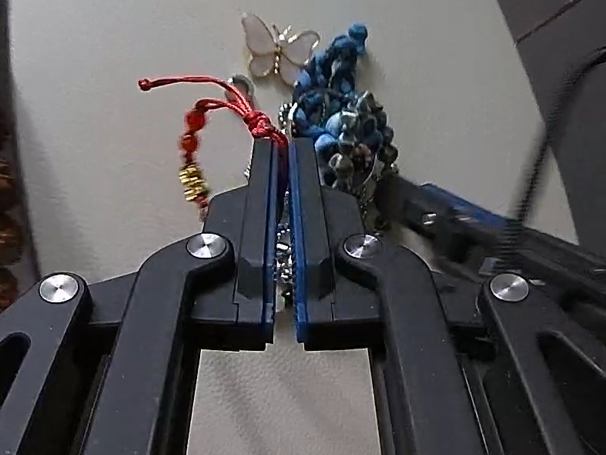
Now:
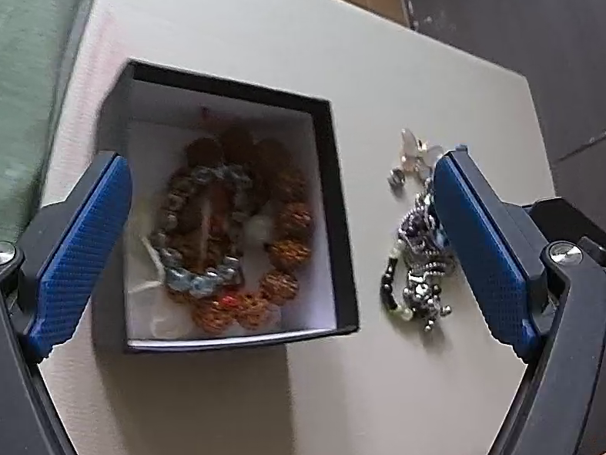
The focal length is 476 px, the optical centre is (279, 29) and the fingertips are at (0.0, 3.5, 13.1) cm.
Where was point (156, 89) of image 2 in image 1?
out of view
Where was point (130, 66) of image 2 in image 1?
out of view
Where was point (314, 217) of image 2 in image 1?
[18, 171]
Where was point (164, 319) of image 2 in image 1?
out of view
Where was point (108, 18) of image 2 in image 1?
out of view
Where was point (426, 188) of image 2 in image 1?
[293, 97]
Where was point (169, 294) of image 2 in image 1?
out of view
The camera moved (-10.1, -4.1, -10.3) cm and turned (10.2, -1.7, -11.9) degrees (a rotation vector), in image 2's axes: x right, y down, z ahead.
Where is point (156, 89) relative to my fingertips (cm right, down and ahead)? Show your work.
Match in image 1: out of view, so can't triangulate
Depth by eye ≈ 20.0 cm
Right of the camera ≈ -5.3 cm
Down from the camera ≈ 2.6 cm
Offset = (right, down, depth) − fingertips = (-5.3, 2.6, 20.0) − (0.0, 3.5, 13.1) = (-5.3, -0.9, 6.9) cm
Would the fingertips close on that exact spot? no
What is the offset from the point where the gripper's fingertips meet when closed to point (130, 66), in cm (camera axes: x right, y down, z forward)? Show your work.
Match in image 1: out of view, so can't triangulate
Depth by eye ≈ 18.2 cm
Right of the camera ≈ -5.9 cm
Down from the camera ≈ 1.5 cm
Offset = (right, down, depth) − fingertips = (-5.9, 1.5, 18.2) − (0.0, 3.5, 13.1) = (-5.9, -2.0, 5.1) cm
Would the fingertips close on that exact spot? no
